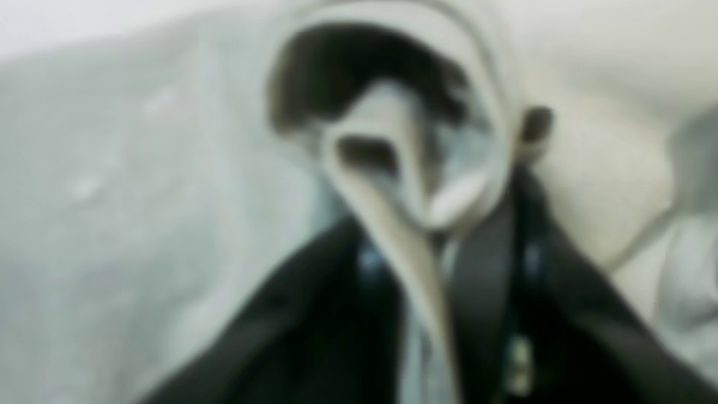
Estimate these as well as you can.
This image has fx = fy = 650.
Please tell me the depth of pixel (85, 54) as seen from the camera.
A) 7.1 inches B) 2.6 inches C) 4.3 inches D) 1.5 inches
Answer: A) 7.1 inches
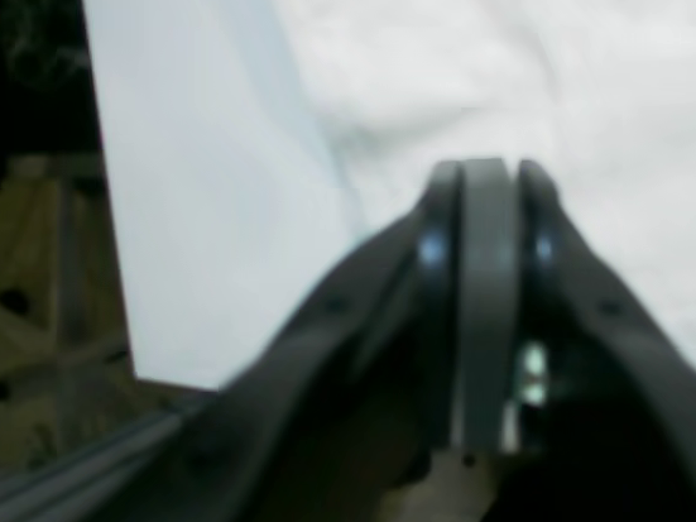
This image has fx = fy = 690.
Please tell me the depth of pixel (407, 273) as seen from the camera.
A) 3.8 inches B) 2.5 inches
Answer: A) 3.8 inches
